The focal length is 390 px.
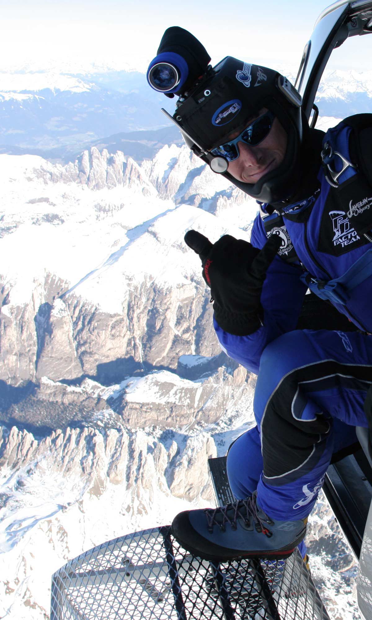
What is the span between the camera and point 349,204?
160 cm

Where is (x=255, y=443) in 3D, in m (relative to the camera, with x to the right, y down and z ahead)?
(0.42, 0.81, 2.37)

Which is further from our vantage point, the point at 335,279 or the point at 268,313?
the point at 268,313

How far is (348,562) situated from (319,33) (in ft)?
230

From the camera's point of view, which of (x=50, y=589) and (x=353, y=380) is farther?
(x=50, y=589)

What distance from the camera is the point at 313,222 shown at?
1.78m

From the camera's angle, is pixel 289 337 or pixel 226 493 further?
pixel 226 493

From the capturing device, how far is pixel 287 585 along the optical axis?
1.80 m

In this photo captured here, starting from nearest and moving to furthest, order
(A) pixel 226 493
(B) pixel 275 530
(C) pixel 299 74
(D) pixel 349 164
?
(D) pixel 349 164 < (B) pixel 275 530 < (A) pixel 226 493 < (C) pixel 299 74

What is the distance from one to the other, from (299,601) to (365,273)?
1.49 meters

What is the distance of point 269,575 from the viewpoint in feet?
5.98

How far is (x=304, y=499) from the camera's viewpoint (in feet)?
5.85

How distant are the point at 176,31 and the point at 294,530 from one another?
2482 millimetres

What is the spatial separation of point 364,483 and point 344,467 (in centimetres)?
13

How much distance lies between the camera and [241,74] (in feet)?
6.07

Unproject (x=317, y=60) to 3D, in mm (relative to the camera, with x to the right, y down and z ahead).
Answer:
(926, -1758, 2760)

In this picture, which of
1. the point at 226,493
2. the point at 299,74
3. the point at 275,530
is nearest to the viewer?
the point at 275,530

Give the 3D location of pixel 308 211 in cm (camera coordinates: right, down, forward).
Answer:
(56, -45, 180)

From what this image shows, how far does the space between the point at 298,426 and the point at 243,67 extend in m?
1.67

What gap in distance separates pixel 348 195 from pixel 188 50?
1.02m

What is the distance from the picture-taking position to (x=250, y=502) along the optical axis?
6.42 feet

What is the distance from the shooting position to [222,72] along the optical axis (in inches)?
72.6

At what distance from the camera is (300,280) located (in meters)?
2.14
